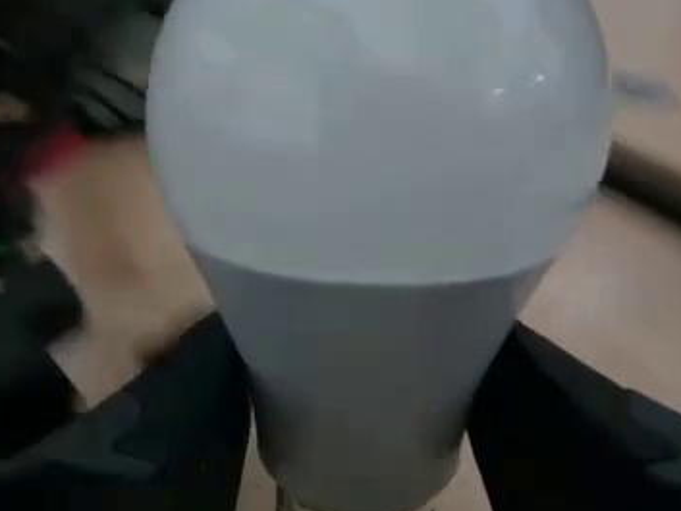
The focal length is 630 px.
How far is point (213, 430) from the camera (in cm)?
7.6
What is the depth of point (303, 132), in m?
0.068
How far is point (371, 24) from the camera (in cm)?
6.6
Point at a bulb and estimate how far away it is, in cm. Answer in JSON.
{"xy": [379, 122], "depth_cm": 6.6}
